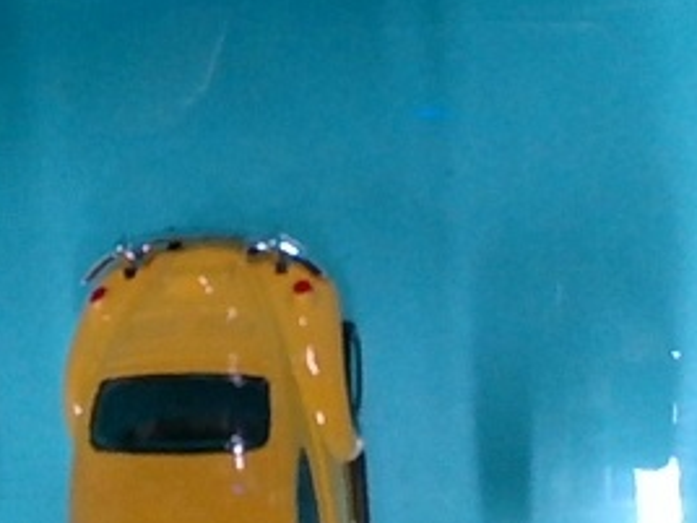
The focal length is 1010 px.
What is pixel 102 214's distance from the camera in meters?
0.172

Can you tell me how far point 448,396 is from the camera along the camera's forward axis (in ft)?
0.562

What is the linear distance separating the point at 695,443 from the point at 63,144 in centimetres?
11.7

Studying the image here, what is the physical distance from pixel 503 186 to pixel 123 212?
6.4 centimetres

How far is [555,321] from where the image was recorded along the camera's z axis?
167 mm

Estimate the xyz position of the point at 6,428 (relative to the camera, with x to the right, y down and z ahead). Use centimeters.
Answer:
(-6.2, 3.0, 18.1)

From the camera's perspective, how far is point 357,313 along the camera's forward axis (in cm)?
17.0

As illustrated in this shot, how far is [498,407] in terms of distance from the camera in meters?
0.170

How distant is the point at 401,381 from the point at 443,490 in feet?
0.067

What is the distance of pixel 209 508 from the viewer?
141 mm

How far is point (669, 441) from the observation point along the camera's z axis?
16.8 centimetres

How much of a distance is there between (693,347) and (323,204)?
0.211 feet

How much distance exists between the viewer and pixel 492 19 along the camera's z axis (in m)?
0.158

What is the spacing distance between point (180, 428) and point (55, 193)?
0.054 metres

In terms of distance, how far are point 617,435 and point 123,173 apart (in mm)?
94

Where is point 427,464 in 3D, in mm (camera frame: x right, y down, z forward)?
(13, 35, 174)

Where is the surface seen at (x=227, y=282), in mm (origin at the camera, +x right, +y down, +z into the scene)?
(-18, 3, 147)

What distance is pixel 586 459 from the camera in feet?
0.559
